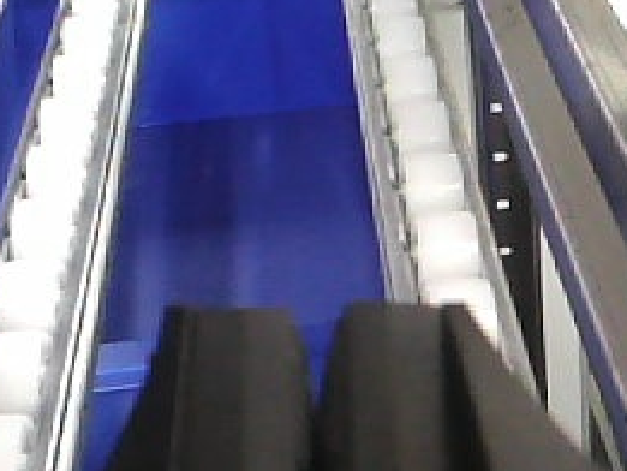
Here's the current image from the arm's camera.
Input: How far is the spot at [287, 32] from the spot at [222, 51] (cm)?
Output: 5.8 centimetres.
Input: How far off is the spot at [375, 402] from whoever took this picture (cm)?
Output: 9.9 centimetres.
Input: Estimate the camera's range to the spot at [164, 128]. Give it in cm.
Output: 104.5 centimetres.
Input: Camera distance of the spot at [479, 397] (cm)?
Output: 9.5 centimetres.
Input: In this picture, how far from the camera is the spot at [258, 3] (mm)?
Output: 995 millimetres.
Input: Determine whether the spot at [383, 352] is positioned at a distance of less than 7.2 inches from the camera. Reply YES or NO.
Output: YES.
